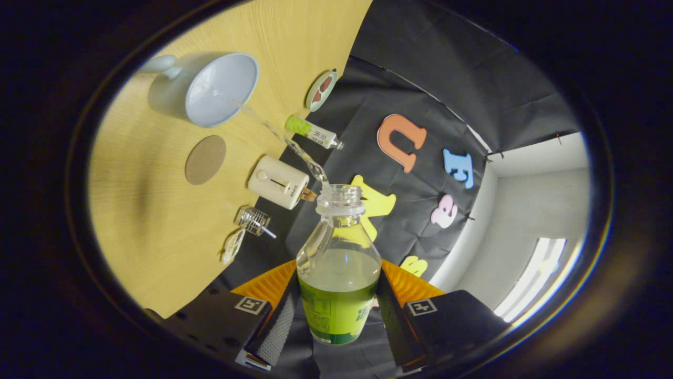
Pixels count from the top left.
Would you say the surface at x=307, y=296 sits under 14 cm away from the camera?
yes
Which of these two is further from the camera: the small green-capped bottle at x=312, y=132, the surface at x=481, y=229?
the surface at x=481, y=229
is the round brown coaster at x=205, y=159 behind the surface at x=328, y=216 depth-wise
yes
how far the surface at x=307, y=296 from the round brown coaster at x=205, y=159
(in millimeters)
354 mm
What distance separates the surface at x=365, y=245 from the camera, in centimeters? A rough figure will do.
11 cm
